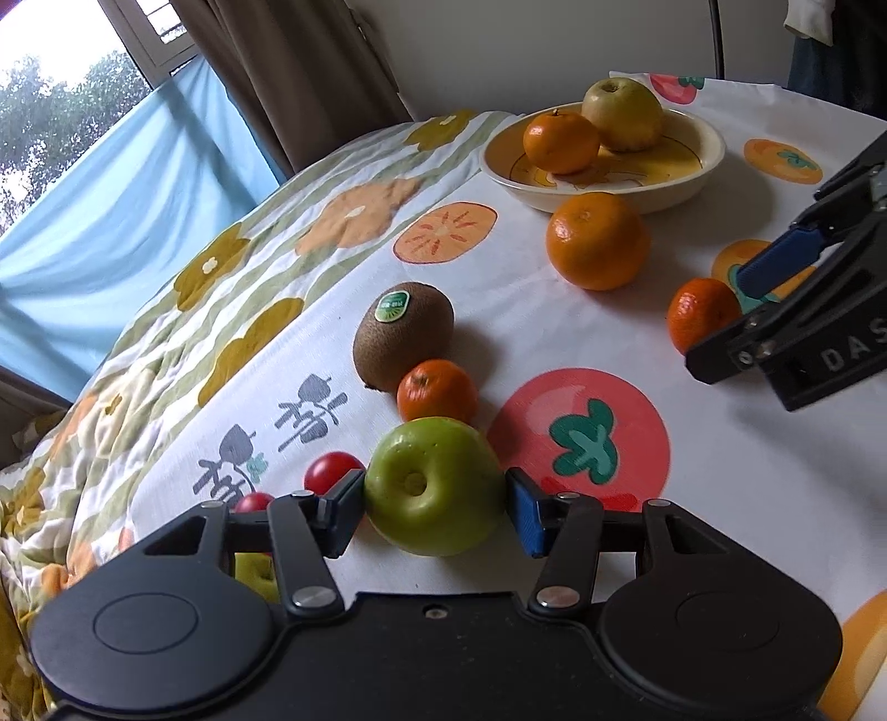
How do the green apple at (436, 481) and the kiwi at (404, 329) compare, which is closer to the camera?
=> That would be the green apple.
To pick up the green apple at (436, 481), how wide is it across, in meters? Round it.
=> Something like 0.05 meters.
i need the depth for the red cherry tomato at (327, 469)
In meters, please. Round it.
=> Approximately 0.18 meters.
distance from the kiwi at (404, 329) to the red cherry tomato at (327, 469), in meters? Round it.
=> It comes to 0.08 meters.
